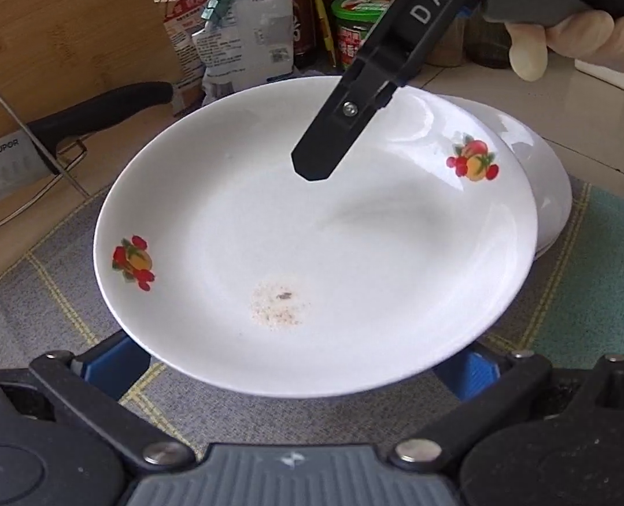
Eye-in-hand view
how far is the surface at column 233, row 119 from the surface at column 113, row 355 in real life
Answer:
148 mm or so.
Next, the distance between the surface at column 288, row 435 and the surface at column 557, row 28.
Answer:
They're about 232 mm apart.
Depth check: which is nearer the camera, the surface at column 233, row 119 or the surface at column 106, row 312?
Answer:
The surface at column 233, row 119 is nearer the lens.
How far from the camera would you say the surface at column 240, row 402 is?
Answer:
Close to 214 mm.
Need depth of the surface at column 113, row 355 from the camera.
Answer:
109 mm or so.
Calculate the distance from the surface at column 106, row 312 to the surface at column 80, row 31.
Answer:
Around 231 mm.
depth from camera for the surface at column 557, row 28
Answer:
That's 152 mm.
Need depth of the surface at column 288, row 435 from the camera.
Answer:
I'd estimate 201 mm.
